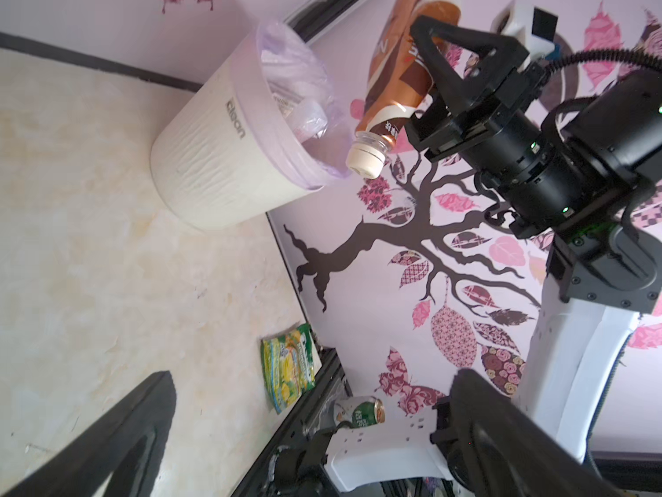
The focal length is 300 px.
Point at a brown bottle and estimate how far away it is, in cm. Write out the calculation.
Position in the image: (391, 73)
Edges: (371, 61), (431, 86)
Apparent size = √((431 − 371)² + (86 − 61)²) = 65 px
True size ≈ 6.2 cm
Depth = focal length × true size ÷ apparent size = 300 × 6.2 ÷ 65 = 28.6 cm
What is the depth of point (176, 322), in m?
0.49
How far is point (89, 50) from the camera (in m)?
0.53
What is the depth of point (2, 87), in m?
0.39
